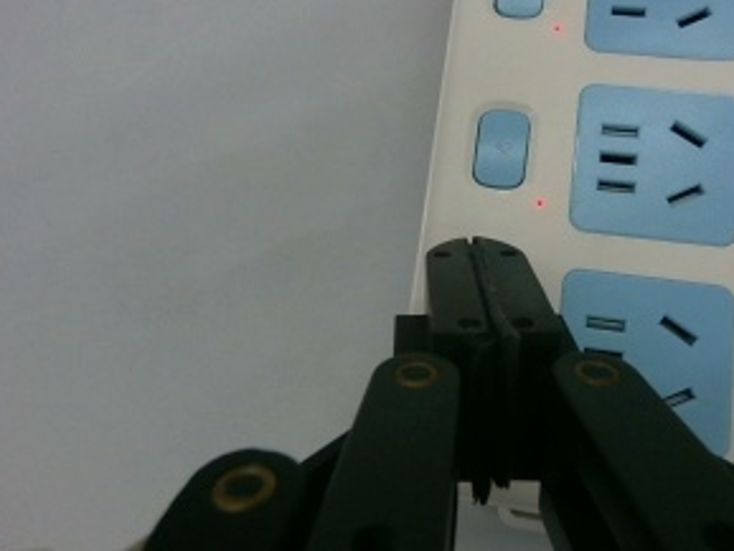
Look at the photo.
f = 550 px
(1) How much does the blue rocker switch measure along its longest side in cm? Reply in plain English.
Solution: Roughly 1.8cm at its longest.
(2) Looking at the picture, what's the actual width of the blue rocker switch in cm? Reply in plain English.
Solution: I'd estimate 1.1cm.
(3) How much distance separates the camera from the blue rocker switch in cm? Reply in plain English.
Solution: The depth is 12.3cm.
